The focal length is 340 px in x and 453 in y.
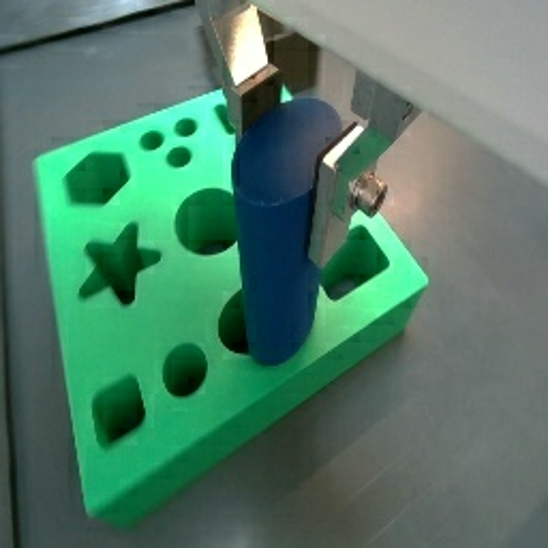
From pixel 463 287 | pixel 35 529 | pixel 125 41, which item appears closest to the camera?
pixel 35 529

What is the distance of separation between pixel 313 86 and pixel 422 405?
1.034 feet

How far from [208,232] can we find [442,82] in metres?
0.247

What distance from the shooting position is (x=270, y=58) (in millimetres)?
373

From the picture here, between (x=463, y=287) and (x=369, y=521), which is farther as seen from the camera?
(x=463, y=287)

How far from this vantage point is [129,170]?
0.904ft

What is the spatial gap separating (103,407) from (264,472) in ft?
0.343

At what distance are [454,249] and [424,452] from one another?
15.1 centimetres

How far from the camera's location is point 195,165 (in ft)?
0.915

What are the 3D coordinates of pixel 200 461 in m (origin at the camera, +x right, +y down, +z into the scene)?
(-0.040, 0.083, 0.200)

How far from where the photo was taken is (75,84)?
41.7 cm

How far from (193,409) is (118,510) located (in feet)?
0.180

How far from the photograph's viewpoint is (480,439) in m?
0.231

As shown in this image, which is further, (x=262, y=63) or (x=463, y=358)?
(x=463, y=358)

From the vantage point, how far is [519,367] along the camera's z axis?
0.842 ft

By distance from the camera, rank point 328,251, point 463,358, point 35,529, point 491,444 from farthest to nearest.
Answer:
point 463,358 > point 491,444 > point 35,529 > point 328,251

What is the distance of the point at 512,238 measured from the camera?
0.315m

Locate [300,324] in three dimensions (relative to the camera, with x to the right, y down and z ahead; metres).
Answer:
(0.017, 0.019, 0.176)

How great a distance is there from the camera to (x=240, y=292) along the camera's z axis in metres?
0.225

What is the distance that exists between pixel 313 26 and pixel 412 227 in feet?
0.897

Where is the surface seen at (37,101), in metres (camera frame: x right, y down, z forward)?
(-0.277, -0.158, 0.399)

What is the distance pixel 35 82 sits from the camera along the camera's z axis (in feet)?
1.372

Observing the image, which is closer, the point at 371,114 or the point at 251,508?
the point at 371,114
